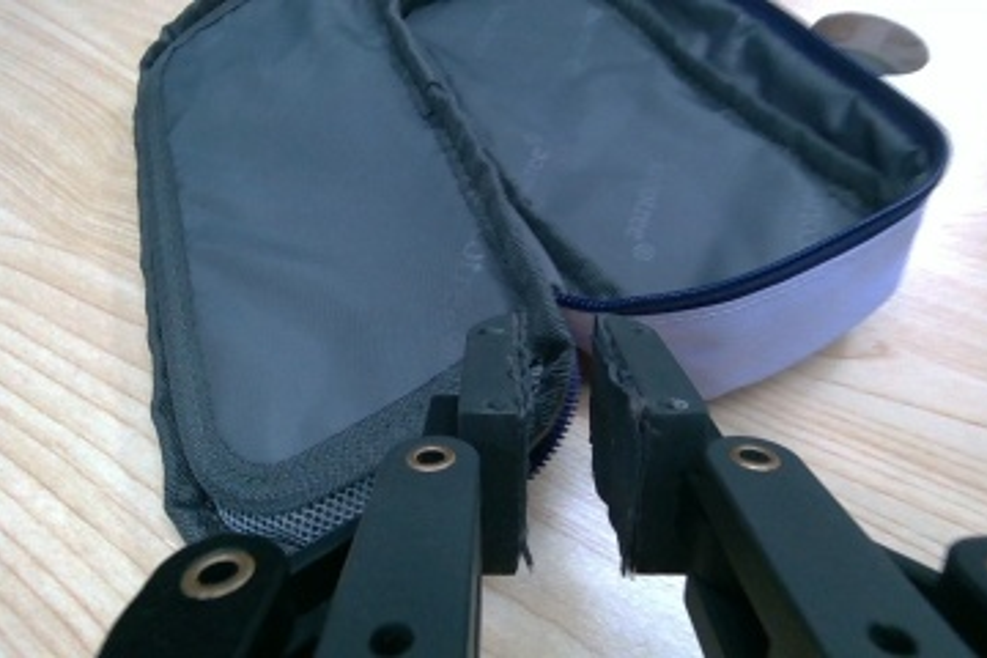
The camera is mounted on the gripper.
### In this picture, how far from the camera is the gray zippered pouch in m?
0.196 metres.

